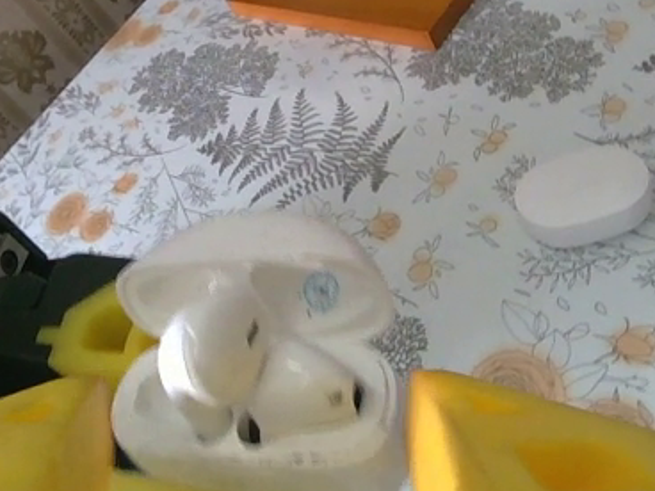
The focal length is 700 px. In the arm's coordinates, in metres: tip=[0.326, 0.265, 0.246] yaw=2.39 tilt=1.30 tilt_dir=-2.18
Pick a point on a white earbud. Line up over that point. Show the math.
White earbud: at (307, 392)
Where the gripper would land: (292, 437)
Error right in the picture ≈ 0.004 m
Error up in the picture ≈ 0.006 m
Picture right, in the arm's axes = (cos(yaw), sin(yaw)) = (cos(2.39), sin(2.39)) = (-0.731, 0.683)
Picture up, in the arm's axes = (-sin(yaw), cos(yaw)) = (-0.683, -0.731)
Move = error right × picture right + error up × picture up = 0.004 × (-0.731, 0.683) + 0.006 × (-0.683, -0.731) = (-0.007, -0.002) m
New position = tip + move = (0.326, 0.265) + (-0.007, -0.002) = (0.319, 0.263) m
Length of the move = √((-0.007)² + (-0.002)²) = 0.007 m
Lined up before moving (within 0.02 m)? 0.007 < 0.02, so yes
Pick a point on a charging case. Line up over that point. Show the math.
Charging case: at (323, 290)
Where the gripper would land: (292, 437)
Error right in the picture ≈ 0.010 m
Error up in the picture ≈ 0.019 m
Picture right, in the arm's axes = (cos(yaw), sin(yaw)) = (cos(2.39), sin(2.39)) = (-0.731, 0.683)
Picture up, in the arm's axes = (-sin(yaw), cos(yaw)) = (-0.683, -0.731)
Move = error right × picture right + error up × picture up = 0.010 × (-0.731, 0.683) + 0.019 × (-0.683, -0.731) = (-0.020, -0.007) m
New position = tip + move = (0.326, 0.265) + (-0.020, -0.007) = (0.306, 0.258) m
Length of the move = √((-0.020)² + (-0.007)²) = 0.021 m
Lined up before moving (within 0.02 m)? 0.021 ≥ 0.02, so no
